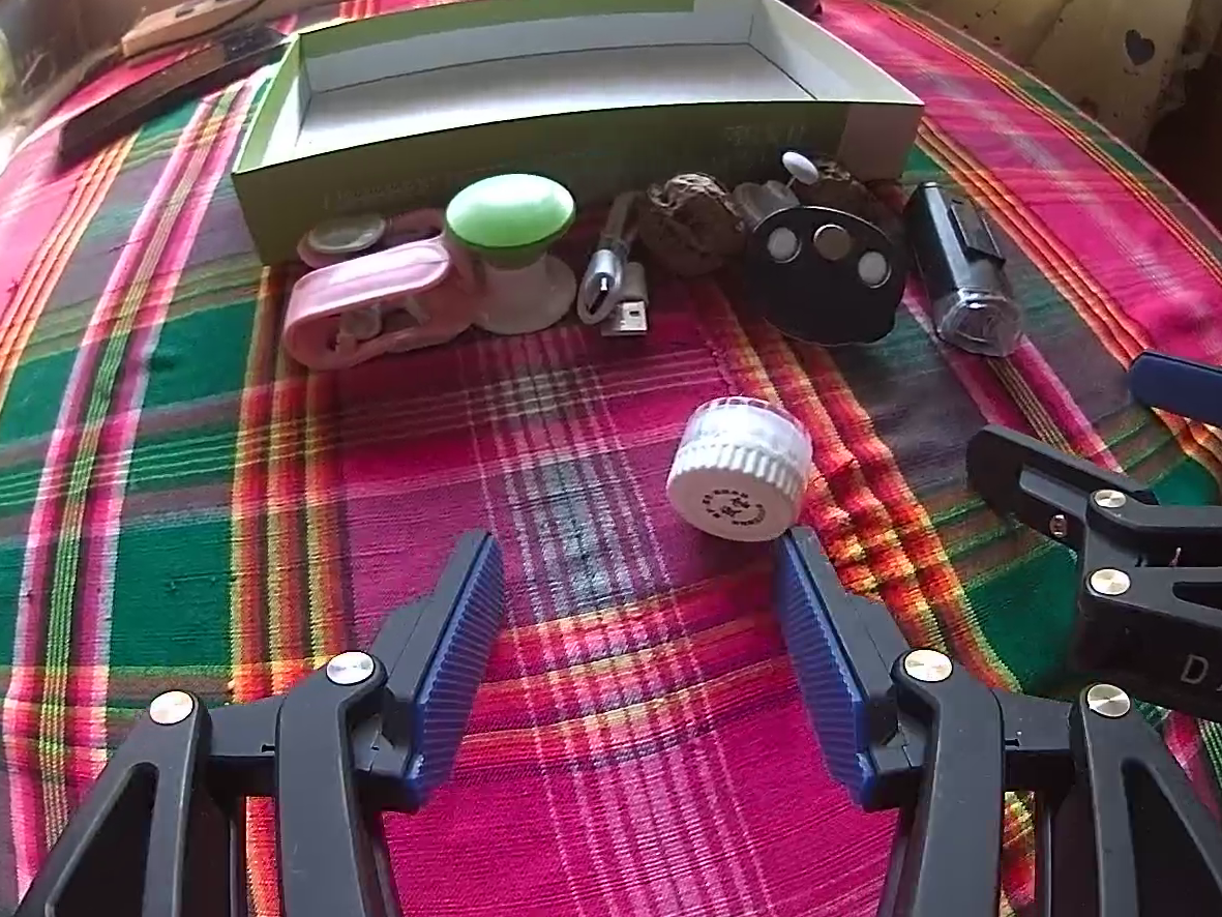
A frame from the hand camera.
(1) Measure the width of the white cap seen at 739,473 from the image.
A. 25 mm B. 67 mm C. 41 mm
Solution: A.
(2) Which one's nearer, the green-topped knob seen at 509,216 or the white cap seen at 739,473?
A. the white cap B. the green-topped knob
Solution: A.
